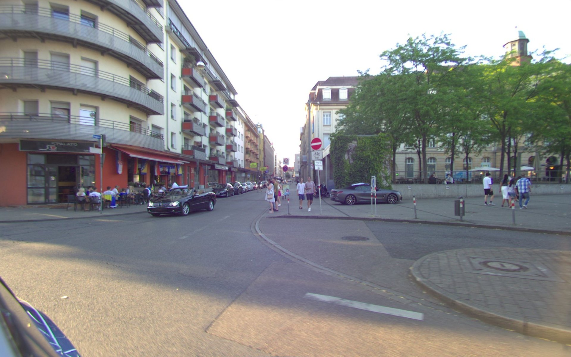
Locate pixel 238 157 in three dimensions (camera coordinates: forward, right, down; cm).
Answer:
(6381, -924, -420)

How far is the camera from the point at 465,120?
21964mm

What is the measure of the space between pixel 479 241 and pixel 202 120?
35.4m

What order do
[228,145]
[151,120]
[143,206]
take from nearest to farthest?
1. [143,206]
2. [151,120]
3. [228,145]

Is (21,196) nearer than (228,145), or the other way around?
(21,196)

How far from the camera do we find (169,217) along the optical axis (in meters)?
14.2

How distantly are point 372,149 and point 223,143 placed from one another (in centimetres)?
2679

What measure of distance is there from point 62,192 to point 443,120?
1072 inches

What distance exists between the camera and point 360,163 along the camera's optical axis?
23.1 m

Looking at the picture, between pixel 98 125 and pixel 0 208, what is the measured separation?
701 centimetres

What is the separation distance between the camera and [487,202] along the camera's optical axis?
18750mm

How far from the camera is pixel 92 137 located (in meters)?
17.4

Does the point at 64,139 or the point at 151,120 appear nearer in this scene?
the point at 64,139

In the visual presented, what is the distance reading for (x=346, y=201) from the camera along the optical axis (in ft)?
63.4

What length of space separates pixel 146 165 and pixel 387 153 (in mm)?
18980

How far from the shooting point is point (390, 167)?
2298 cm

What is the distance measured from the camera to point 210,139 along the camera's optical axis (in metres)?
41.2

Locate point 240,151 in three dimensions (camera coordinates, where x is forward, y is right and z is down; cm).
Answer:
(6637, -910, -557)

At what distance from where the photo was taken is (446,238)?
8.36 metres

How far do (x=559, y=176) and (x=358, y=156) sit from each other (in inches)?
2159

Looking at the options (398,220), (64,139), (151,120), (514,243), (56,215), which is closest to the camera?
(514,243)

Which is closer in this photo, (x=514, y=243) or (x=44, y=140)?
(x=514, y=243)

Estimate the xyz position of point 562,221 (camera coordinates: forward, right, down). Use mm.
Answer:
(10700, 10146, 1537)
